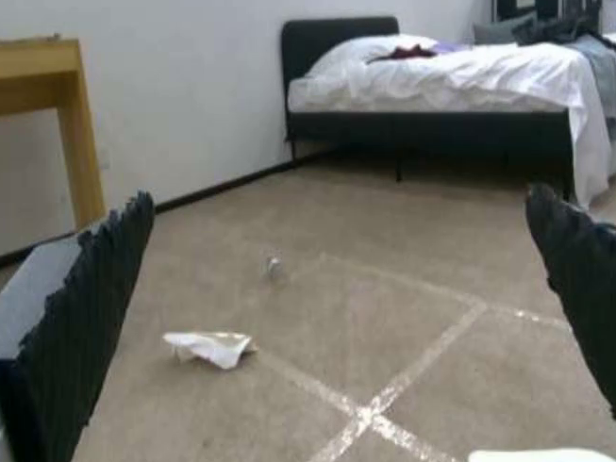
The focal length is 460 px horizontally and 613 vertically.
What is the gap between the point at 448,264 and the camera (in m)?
1.725

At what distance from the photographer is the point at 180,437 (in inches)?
42.64

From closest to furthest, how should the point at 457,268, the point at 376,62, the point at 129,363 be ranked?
1. the point at 129,363
2. the point at 457,268
3. the point at 376,62

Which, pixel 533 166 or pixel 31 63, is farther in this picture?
pixel 533 166

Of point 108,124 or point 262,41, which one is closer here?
point 108,124

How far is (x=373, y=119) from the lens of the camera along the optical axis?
2908mm

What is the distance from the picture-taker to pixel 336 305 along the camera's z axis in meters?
1.553

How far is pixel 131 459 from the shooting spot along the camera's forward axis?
1.035 meters

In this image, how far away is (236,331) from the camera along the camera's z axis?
4.849 ft

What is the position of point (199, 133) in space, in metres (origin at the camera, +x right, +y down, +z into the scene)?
(-0.700, -0.474, 2.941)

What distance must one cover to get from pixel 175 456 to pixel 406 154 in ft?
8.510

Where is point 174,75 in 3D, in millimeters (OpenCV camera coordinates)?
(-822, -720, 2802)

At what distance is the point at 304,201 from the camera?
8.925 feet

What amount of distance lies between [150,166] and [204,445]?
1938 millimetres

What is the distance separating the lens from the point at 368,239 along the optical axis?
6.740 feet

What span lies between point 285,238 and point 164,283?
23.26 inches

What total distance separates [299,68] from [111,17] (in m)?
1.398

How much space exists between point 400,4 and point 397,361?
3.636 m

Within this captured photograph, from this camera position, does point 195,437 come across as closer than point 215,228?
Yes

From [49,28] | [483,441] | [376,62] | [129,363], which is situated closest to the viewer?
[483,441]

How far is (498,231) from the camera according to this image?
1958 millimetres

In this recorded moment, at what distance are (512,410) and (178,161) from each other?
2.301 meters

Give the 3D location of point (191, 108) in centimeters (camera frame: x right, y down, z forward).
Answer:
(-74.4, -58.4, 289.1)
